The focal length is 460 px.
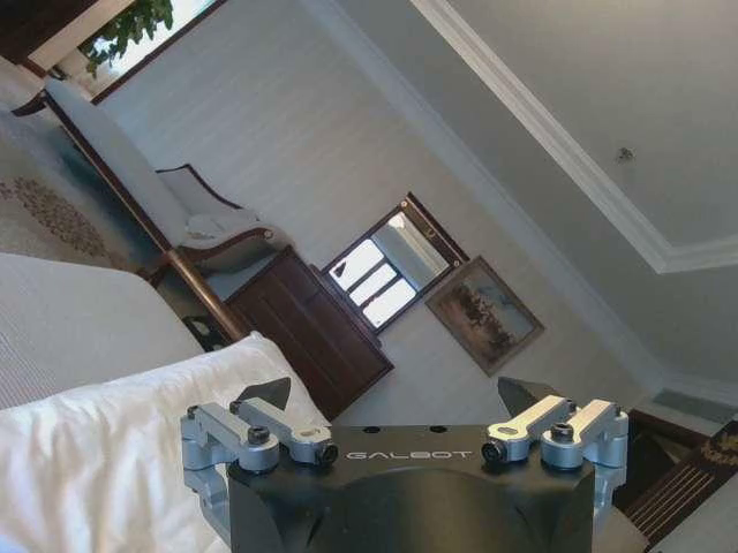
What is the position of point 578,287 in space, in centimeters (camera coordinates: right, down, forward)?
(170.3, 3.7, 373.6)

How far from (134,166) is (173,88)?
980 millimetres

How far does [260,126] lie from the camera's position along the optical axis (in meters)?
3.804

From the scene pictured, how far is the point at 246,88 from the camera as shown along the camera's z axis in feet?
12.535

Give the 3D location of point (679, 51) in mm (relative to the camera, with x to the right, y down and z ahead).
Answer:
(1219, -919, 1785)

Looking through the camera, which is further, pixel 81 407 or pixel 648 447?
pixel 648 447

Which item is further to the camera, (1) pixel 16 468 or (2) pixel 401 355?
(2) pixel 401 355

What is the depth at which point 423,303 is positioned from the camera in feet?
12.192

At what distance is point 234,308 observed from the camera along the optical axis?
3245mm

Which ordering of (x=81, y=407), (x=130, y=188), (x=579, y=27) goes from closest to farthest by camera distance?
1. (x=81, y=407)
2. (x=579, y=27)
3. (x=130, y=188)

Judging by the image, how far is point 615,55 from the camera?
2.047 meters

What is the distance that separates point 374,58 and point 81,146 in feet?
7.589

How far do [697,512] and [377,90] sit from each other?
3.613 meters

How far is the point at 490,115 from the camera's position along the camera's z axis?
10.009 feet

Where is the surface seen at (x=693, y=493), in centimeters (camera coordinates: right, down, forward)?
(180.4, 118.2, 253.0)

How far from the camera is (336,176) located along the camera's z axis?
3.784 meters

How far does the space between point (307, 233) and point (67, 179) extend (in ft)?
5.583

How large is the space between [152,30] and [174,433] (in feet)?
17.297

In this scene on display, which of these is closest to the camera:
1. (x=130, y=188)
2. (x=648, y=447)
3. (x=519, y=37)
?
(x=519, y=37)

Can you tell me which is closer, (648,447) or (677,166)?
(677,166)

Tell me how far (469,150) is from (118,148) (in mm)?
2652

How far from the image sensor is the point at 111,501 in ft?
1.836

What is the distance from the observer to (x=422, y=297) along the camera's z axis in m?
3.715
